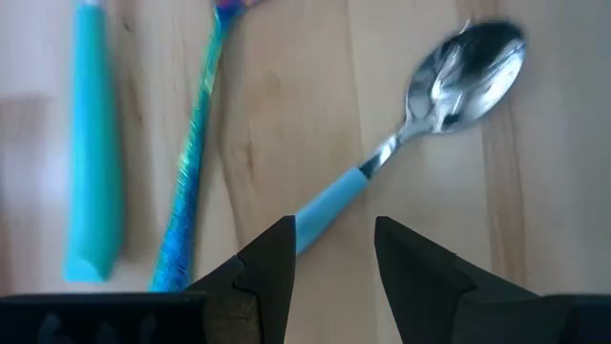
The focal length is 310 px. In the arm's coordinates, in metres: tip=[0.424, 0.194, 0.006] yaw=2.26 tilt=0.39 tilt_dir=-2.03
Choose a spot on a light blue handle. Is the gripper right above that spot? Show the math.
Light blue handle: at (330, 204)
Going straight down, the gripper lands at: (338, 224)
Offset right in the image: about -0.003 m
Offset up in the image: about 0.008 m
Image right, in the arm's axes = (cos(yaw), sin(yaw)) = (cos(2.26), sin(2.26)) = (-0.636, 0.772)
Image up, in the arm's axes = (-sin(yaw), cos(yaw)) = (-0.772, -0.636)
Move = offset right * image right + offset up * image up = -0.003 * (-0.636, 0.772) + 0.008 * (-0.772, -0.636) = (-0.004, -0.007) m
New position = tip + move = (0.424, 0.194) + (-0.004, -0.007) = (0.420, 0.187) m
Length of the move = sqrt((-0.004)^2 + (-0.007)^2) = 0.008 m
Lined up (within 0.02 m)? 0.008 < 0.02, so yes
